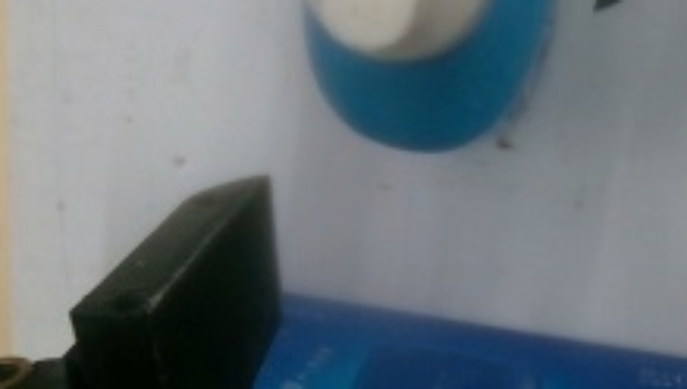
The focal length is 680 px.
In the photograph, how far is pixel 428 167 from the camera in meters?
0.306

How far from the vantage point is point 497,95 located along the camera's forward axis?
14.8 centimetres

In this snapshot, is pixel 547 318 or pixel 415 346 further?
pixel 547 318

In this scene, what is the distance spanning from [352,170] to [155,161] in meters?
0.098

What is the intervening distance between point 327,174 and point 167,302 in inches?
9.74

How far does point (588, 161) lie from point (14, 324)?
0.998 ft

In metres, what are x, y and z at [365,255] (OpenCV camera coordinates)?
(0.011, 0.029, 0.322)

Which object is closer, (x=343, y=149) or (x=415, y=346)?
(x=415, y=346)

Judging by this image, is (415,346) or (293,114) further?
(293,114)

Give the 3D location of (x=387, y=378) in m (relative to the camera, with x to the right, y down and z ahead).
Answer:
(0.017, 0.066, 0.246)

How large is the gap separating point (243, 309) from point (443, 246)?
0.226 meters

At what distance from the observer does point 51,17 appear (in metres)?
0.348

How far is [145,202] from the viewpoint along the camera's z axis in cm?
35.0

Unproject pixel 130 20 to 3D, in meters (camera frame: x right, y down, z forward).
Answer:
(-0.098, -0.081, 0.336)

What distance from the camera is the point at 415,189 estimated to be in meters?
0.310

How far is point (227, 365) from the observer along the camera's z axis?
0.088m

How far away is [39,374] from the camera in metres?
0.073

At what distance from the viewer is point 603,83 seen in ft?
0.914

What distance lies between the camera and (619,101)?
0.278m

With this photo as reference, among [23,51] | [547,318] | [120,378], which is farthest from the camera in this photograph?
[23,51]

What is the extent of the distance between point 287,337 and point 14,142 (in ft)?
0.604

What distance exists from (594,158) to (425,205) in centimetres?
7.8

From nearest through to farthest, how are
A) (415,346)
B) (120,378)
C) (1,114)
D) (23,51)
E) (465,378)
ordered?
1. (120,378)
2. (465,378)
3. (415,346)
4. (23,51)
5. (1,114)
